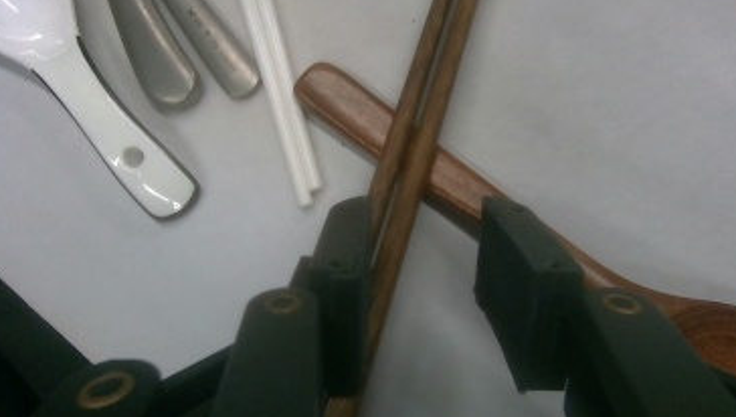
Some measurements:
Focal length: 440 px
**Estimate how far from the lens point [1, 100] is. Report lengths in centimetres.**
It's roughly 16.0 cm from the lens.

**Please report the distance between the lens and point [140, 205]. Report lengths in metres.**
About 0.142 m from the camera.

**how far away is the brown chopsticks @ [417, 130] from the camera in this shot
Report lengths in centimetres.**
It's about 12.8 cm away.

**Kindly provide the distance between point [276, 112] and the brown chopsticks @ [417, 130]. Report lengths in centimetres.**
Straight line: 4.6 cm.

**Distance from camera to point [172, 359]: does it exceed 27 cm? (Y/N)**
N

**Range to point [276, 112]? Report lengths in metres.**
That's 0.141 m.

